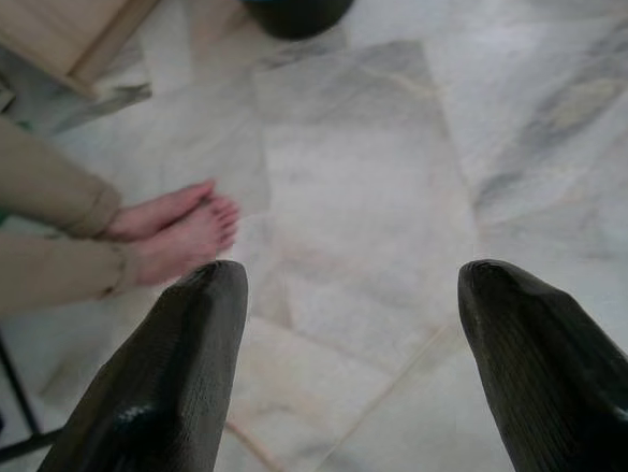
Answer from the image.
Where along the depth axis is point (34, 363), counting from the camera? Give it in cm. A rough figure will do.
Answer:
It's 88 cm away.
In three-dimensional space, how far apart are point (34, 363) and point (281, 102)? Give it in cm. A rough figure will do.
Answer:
approx 72 cm
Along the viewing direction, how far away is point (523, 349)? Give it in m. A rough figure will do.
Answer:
Roughly 0.07 m from the viewpoint.
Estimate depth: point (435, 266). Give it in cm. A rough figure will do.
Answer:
It's 68 cm away.
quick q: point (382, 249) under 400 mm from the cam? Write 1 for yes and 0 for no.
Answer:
0
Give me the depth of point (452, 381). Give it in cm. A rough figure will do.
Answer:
That's 62 cm.
